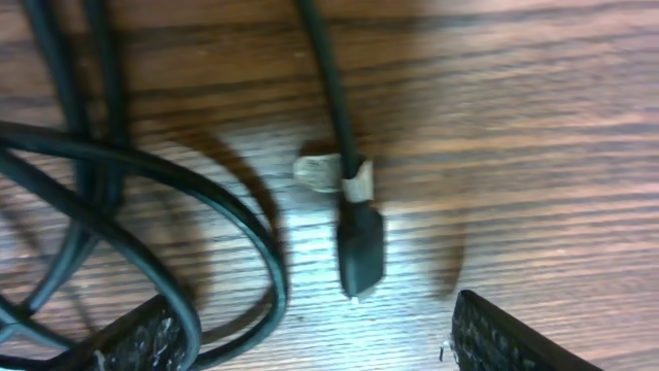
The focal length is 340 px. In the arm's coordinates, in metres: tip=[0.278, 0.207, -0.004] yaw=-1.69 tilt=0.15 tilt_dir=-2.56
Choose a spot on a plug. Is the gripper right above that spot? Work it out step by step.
Plug: at (359, 247)
Spot straight below the gripper: (324, 294)
Error right in the picture: about 0.007 m
Error up in the picture: about 0.023 m
Picture right, in the arm's axes = (cos(yaw), sin(yaw)) = (cos(-1.69), sin(-1.69)) = (-0.119, -0.993)
Picture up, in the arm's axes = (-sin(yaw), cos(yaw)) = (0.993, -0.119)
Move = error right * picture right + error up * picture up = 0.007 * (-0.119, -0.993) + 0.023 * (0.993, -0.119) = (0.022, -0.010) m
Goal = tip + move = (0.278, 0.207) + (0.022, -0.010) = (0.300, 0.197) m
Length of the move = sqrt(0.022^2 + (-0.010)^2) = 0.024 m
Lined up (within 0.02 m)? 0.024 >= 0.02, so no
